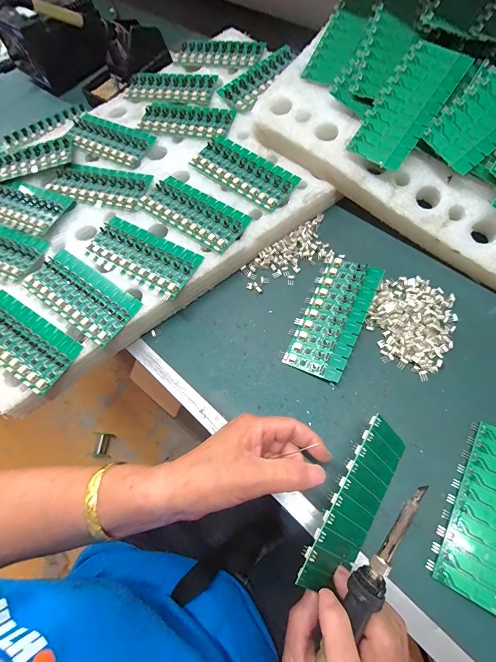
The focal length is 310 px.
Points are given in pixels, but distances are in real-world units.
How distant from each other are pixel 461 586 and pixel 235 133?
551mm

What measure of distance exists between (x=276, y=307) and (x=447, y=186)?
22.8 centimetres

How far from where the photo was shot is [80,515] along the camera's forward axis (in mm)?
223

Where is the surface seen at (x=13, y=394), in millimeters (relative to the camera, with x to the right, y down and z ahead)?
(-237, 66, 325)

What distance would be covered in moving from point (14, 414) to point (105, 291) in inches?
6.22

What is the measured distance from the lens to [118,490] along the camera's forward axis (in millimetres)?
220

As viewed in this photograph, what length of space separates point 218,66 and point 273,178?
0.853 ft

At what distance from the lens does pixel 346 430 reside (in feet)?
0.971

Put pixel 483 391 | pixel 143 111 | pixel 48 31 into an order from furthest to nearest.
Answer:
1. pixel 48 31
2. pixel 143 111
3. pixel 483 391

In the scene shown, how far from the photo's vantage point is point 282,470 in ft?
0.701

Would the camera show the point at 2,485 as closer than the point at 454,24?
Yes

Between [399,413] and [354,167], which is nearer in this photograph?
[399,413]

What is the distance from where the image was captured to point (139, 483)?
0.723ft

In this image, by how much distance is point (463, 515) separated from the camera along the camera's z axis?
247mm

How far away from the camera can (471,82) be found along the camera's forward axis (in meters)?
0.326

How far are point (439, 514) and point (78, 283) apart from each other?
1.407ft

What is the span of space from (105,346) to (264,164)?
292 millimetres

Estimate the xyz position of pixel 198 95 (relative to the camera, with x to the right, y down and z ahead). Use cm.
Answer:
(-7.2, -34.6, 48.2)

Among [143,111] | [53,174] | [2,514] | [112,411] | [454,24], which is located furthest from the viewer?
[112,411]

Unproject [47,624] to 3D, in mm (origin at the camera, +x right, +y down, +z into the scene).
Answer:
(-121, 178, 186)

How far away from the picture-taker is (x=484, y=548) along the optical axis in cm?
23.4

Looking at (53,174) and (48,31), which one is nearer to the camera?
(53,174)

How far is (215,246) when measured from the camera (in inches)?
14.23
